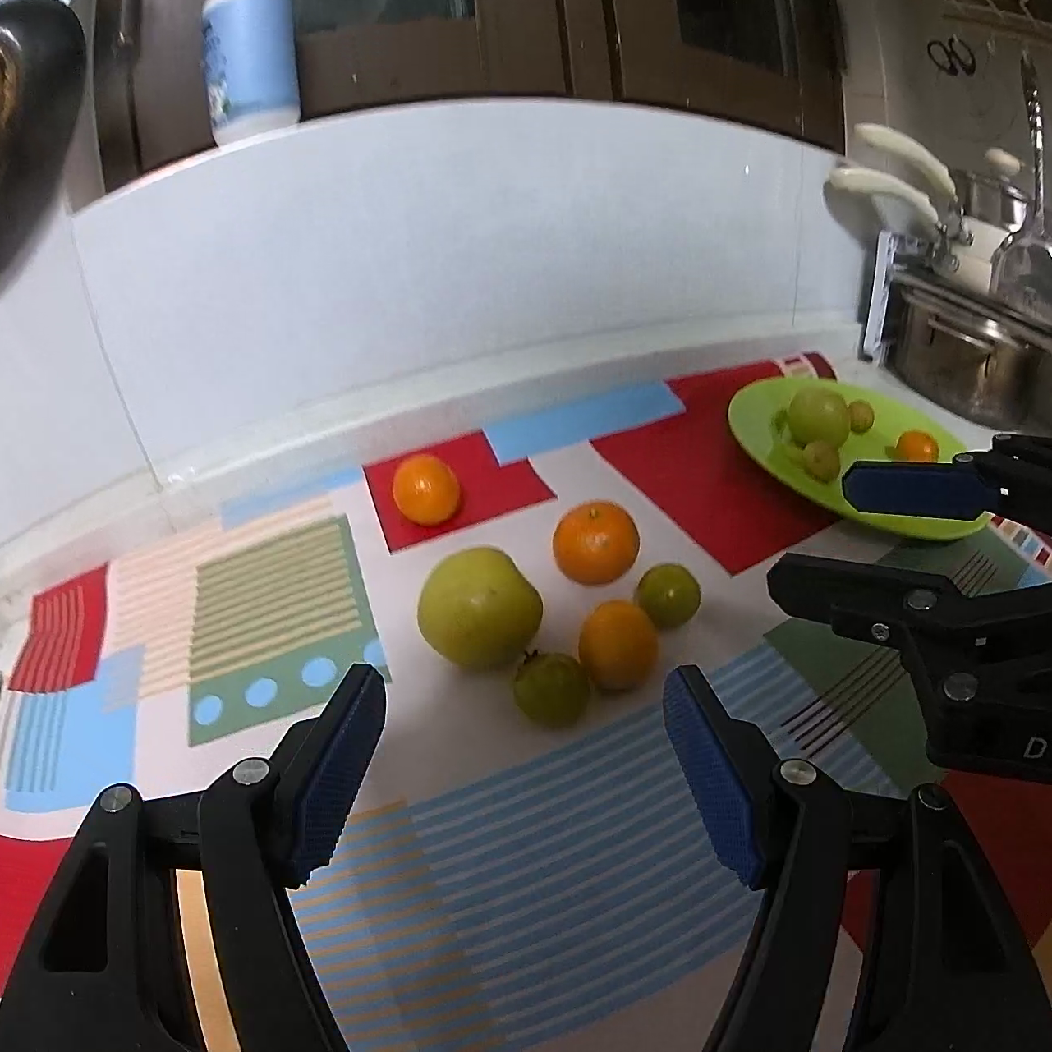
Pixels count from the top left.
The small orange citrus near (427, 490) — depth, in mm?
273

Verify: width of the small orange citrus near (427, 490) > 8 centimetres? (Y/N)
N

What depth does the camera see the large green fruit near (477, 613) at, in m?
0.190

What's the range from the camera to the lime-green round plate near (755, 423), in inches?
13.2

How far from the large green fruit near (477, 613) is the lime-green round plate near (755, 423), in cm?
26.2

